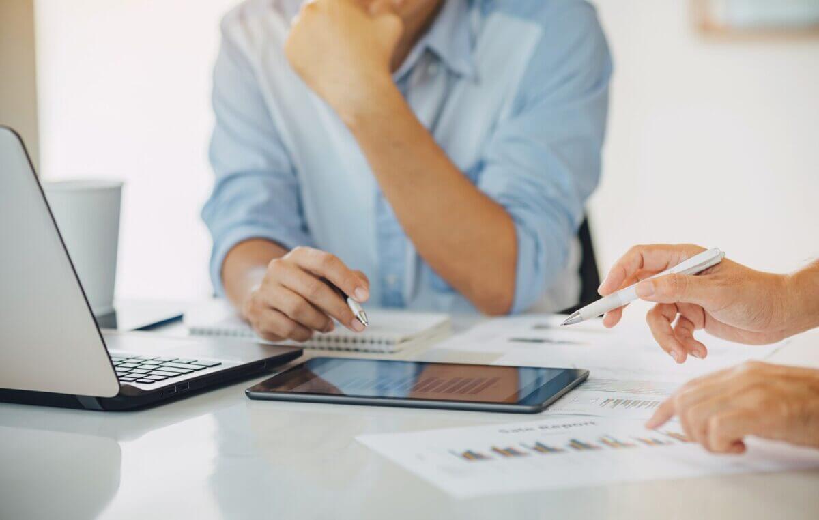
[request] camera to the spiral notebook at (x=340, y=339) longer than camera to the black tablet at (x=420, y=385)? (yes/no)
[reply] yes
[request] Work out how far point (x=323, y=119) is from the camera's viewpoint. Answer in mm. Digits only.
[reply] 1370
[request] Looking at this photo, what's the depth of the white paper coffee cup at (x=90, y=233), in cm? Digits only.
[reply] 111.1
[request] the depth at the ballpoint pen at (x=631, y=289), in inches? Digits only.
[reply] 33.9
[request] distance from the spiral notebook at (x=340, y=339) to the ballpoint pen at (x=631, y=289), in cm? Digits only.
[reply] 27.7
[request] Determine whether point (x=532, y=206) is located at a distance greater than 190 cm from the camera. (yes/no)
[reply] no
